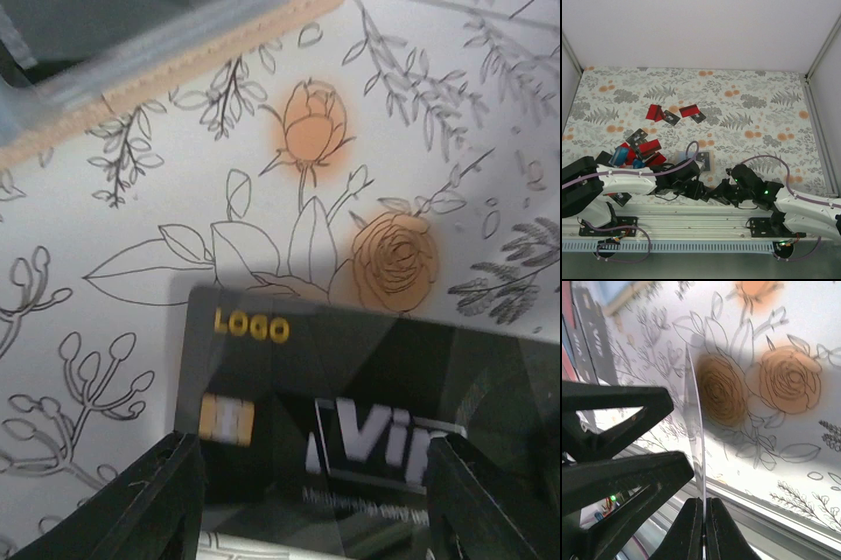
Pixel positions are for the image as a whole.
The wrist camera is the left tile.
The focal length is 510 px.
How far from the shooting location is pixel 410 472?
9.5 centimetres

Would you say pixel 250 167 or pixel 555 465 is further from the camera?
pixel 250 167

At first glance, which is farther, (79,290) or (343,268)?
(343,268)

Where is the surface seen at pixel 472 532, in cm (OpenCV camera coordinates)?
(2.8, 3.7, 7.1)

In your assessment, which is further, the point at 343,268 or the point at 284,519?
the point at 343,268

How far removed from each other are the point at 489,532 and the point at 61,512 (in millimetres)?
80

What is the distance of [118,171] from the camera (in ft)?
0.331

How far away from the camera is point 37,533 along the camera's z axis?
10.0cm

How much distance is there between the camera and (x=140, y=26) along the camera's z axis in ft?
0.295

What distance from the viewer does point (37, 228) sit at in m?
0.096

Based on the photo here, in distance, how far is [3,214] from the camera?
3.69 inches

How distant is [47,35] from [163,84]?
0.024m

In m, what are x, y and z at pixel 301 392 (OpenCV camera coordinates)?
(0.004, 0.022, 0.099)

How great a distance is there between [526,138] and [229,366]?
4.27 inches

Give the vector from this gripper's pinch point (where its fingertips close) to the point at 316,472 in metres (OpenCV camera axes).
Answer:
(0.000, 0.003, 0.003)

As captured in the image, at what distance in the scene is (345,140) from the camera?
120 millimetres

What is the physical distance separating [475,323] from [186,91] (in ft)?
0.317

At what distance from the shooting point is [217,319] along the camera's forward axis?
0.342 feet

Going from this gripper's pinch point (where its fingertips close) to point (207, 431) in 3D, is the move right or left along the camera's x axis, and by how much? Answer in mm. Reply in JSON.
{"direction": "left", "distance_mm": 22}

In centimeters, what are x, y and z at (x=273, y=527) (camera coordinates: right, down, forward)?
(-0.1, 4.9, 9.9)

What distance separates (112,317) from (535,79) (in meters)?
0.133

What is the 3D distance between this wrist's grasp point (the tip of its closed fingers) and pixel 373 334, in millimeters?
26

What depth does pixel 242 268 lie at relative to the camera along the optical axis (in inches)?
4.41

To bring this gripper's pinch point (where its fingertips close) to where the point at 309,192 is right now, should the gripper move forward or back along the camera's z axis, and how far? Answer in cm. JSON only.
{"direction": "forward", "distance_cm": 2.2}

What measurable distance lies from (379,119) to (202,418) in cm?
8.1
